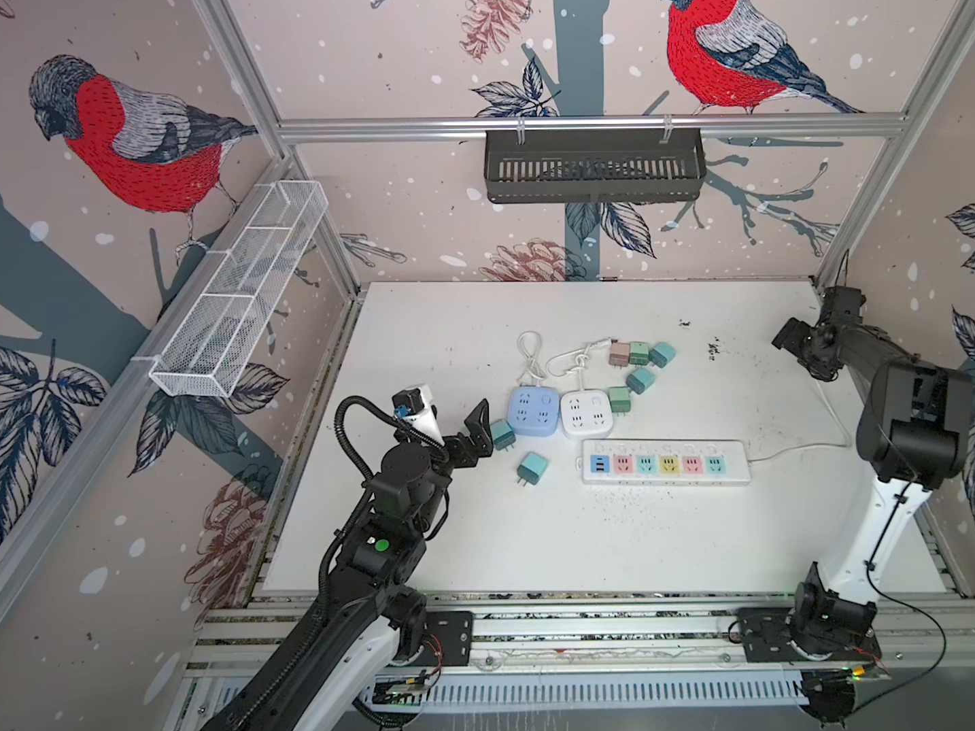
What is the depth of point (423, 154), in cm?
102.0
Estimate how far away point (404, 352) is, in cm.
110.8
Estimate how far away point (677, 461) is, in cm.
90.1
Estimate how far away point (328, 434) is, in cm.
98.5
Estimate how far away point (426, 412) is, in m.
0.683
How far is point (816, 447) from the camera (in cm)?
95.4
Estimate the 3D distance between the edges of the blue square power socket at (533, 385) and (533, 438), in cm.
10.7
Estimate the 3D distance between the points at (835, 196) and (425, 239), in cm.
93.4
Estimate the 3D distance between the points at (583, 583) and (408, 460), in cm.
40.1
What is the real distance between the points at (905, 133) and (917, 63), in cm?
12.1
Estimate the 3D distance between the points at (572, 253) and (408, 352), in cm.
45.5
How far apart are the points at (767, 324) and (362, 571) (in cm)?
95.5
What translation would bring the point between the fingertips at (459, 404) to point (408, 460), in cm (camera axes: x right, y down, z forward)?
-2.2, 3.5, -19.7
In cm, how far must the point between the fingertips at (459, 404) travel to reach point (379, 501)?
22.8
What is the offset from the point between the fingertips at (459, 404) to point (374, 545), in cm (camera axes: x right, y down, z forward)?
-5.9, 13.3, -20.7
